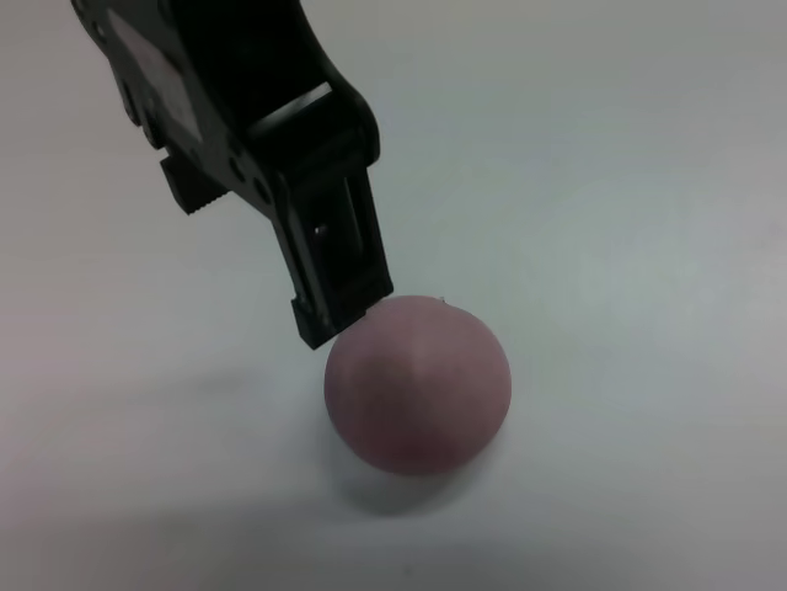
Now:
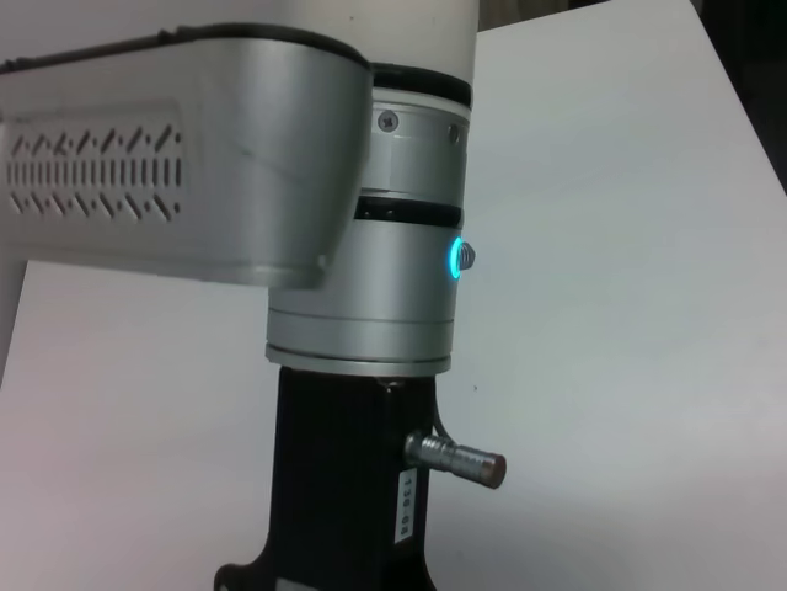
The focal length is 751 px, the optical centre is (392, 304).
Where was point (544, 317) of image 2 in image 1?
[552, 196]
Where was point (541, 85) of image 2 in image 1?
out of view
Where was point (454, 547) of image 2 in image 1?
[397, 559]
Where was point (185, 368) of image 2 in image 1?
out of view
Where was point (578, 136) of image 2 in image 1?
out of view
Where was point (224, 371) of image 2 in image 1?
[45, 271]
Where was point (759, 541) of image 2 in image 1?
out of view
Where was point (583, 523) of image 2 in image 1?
[600, 528]
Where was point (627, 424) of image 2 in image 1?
[677, 371]
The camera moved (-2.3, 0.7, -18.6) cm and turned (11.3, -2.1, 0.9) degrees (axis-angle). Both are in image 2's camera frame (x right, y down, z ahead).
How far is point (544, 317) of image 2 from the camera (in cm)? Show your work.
Match in image 1: (552, 196)
Lens distortion: small
Without the rotation = (552, 196) rotated by (-11.3, 2.1, -0.9) degrees = (579, 342)
Disparity in x = 579 - 544 = 35 px
Pixels from centre = 579 - 392 = 187 px
Depth = (focal length * move right - pixels from centre * move ahead) / disparity = (751 * (-2.3) - 187 * (-18.6)) / 35 = (-1727.3 - (-3478.2)) / 35 = 1750.9 / 35 = 50.0 cm
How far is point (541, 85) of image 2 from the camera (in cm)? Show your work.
Match in image 1: out of view, so can't triangulate
Depth ≈ 57.5 cm
